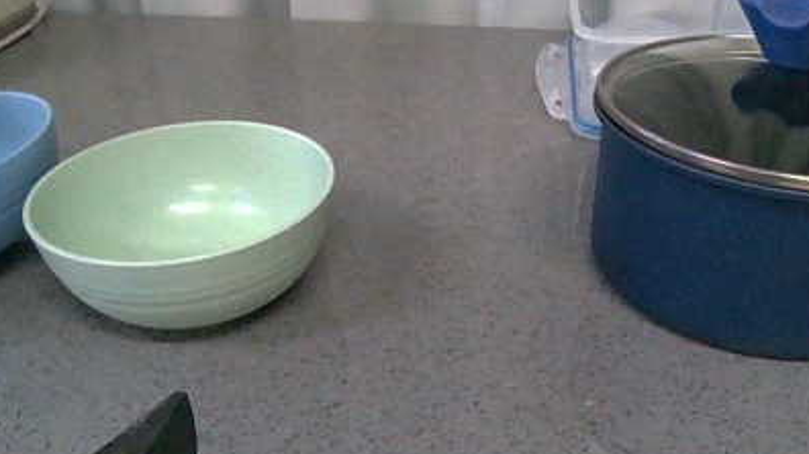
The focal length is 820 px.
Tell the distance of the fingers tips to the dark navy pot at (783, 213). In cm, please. approx. 24.1 centimetres
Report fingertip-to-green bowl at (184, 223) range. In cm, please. approx. 35.5 centimetres
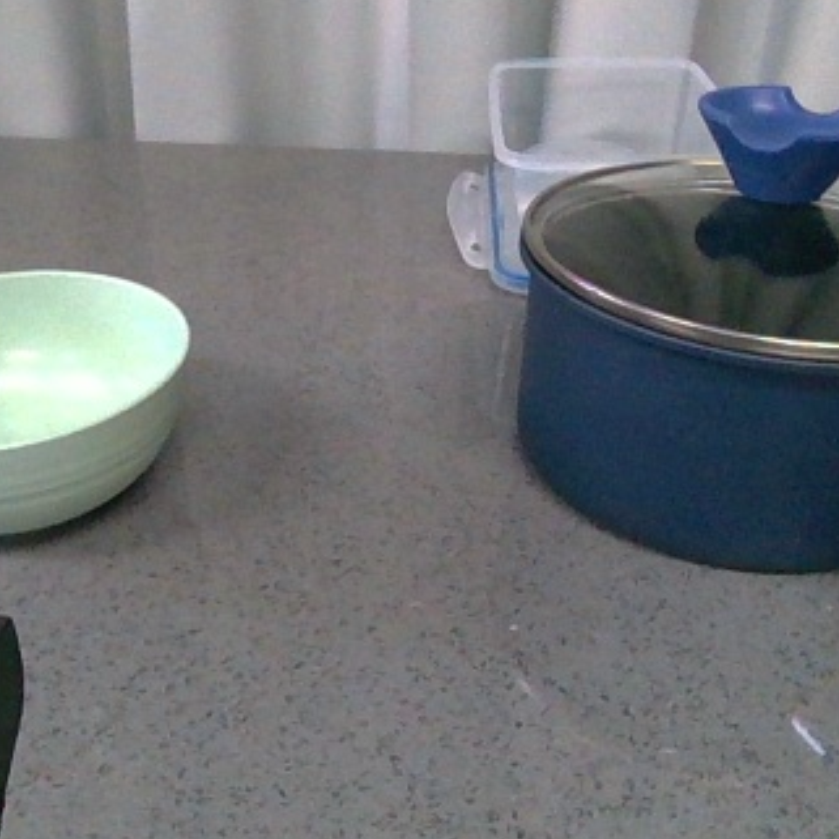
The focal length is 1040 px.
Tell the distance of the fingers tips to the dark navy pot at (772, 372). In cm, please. approx. 24.0 centimetres
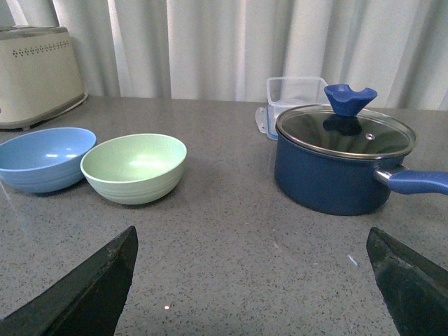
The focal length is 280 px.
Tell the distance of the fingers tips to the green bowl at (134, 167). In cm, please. approx. 35.6 centimetres
